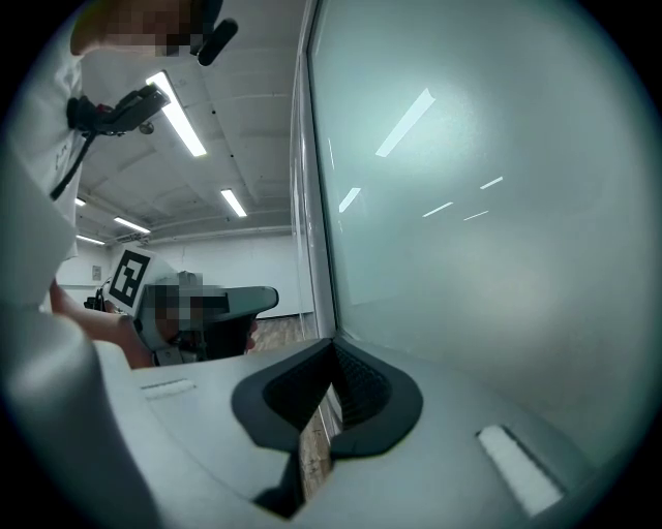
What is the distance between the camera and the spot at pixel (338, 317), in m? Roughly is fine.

0.31 m

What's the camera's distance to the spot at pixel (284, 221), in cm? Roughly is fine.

404 cm

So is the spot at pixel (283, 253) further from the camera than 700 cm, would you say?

nope

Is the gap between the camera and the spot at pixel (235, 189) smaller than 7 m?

yep

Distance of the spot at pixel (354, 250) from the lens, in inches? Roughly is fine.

9 in

